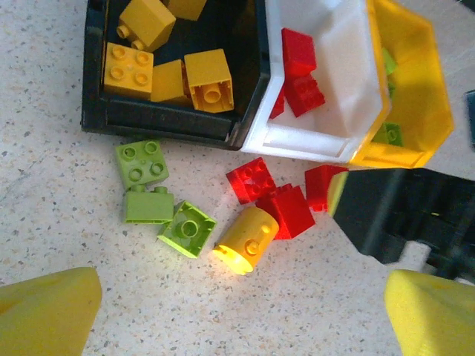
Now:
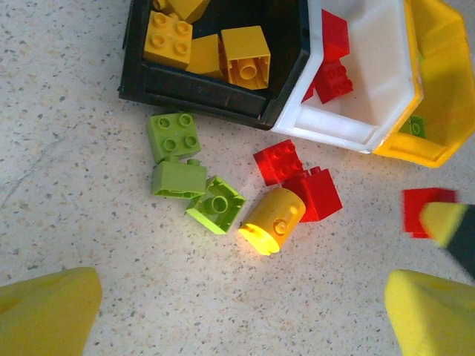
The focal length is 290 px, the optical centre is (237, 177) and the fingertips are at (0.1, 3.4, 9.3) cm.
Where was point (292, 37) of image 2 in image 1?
[253, 60]
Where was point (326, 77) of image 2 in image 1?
[297, 92]
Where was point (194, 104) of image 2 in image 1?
[158, 131]
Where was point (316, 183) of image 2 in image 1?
[287, 201]
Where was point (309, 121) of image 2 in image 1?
[277, 139]
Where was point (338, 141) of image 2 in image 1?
[310, 155]
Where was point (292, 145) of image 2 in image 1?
[262, 164]
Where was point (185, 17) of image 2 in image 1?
[149, 44]
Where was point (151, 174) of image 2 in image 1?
[121, 202]
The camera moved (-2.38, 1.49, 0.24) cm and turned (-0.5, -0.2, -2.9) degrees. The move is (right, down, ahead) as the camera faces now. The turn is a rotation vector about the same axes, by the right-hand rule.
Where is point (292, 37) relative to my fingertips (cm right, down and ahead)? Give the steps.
Match in image 1: (253, 60)
Lens distortion: small
Corrected for the turn = (253, 60) rotated by (0.5, 0.2, 2.9) degrees = (260, 58)
Disparity in x = 260 - 292 = -32 px
Pixels from centre = 260 - 237 = 23 px
Depth = (focal length * move right - pixels from centre * move ahead) / disparity = (290 * (-2.38) - 23 * 0.24) / (-32) = (-690.2 - 5.52) / (-32) = -695.72 / (-32) = 21.7 cm
Right of the camera = (x - centre x) * depth / focal length = (292 - 237) * 21.7 / 290 = 4.1 cm
Down from the camera = (y - centre y) * depth / focal length = (37 - 177) * 21.7 / 290 = -10.5 cm
Offset = (right, down, depth) - fingertips = (4.1, -10.5, 21.7) - (0.1, 3.4, 9.3) = (4.0, -13.9, 12.4) cm
Would closing now pinch that exact spot? no
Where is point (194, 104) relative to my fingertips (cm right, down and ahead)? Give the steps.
Match in image 1: (158, 131)
Lens distortion: small
Corrected for the turn = (158, 131) rotated by (0.5, 0.2, 2.9) degrees = (161, 125)
Disparity in x = 161 - 194 = -33 px
Pixels from centre = 161 - 237 = -76 px
Depth = (focal length * move right - pixels from centre * move ahead) / disparity = (290 * (-2.38) - (-76) * 0.24) / (-33) = (-690.2 - (-18.24)) / (-33) = -671.96 / (-33) = 20.4 cm
Right of the camera = (x - centre x) * depth / focal length = (194 - 237) * 20.4 / 290 = -3.0 cm
Down from the camera = (y - centre y) * depth / focal length = (104 - 177) * 20.4 / 290 = -5.1 cm
Offset = (right, down, depth) - fingertips = (-3.0, -5.1, 20.4) - (0.1, 3.4, 9.3) = (-3.1, -8.5, 11.1) cm
Would closing now pinch that exact spot? no
